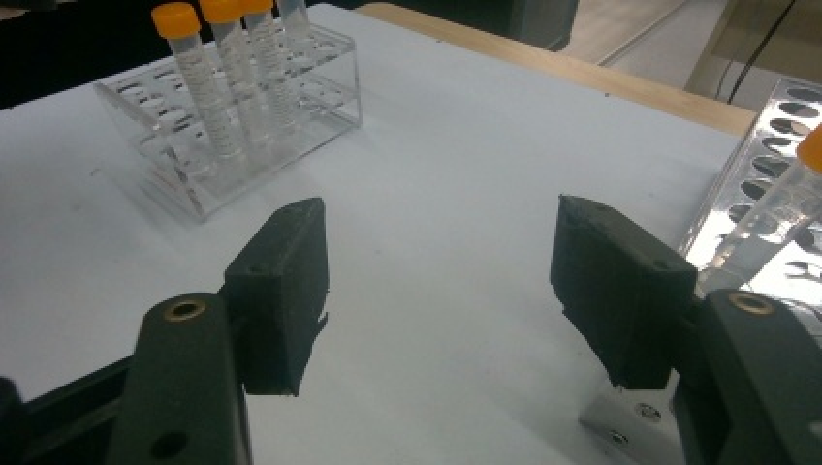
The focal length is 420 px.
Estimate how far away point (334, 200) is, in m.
0.29
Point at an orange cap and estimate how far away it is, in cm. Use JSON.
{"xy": [187, 28], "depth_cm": 21.8}
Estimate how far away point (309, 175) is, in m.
0.31
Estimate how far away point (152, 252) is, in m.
0.26
